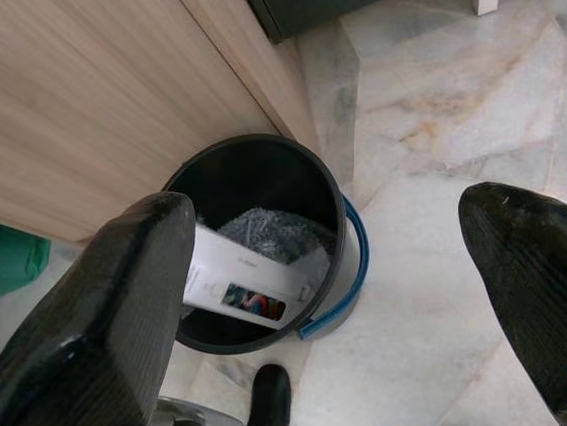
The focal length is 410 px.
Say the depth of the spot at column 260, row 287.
Depth: 65.4 cm.

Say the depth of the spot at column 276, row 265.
Depth: 70.1 cm.

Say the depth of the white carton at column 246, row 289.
Depth: 63.6 cm.

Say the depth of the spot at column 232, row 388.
Depth: 74.6 cm.

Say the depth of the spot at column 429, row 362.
Depth: 64.1 cm.

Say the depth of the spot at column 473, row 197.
Depth: 9.3 cm.

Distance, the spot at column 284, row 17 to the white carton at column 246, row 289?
Approximately 42.8 cm.

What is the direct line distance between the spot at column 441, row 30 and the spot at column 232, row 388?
That's roughly 81.5 cm.

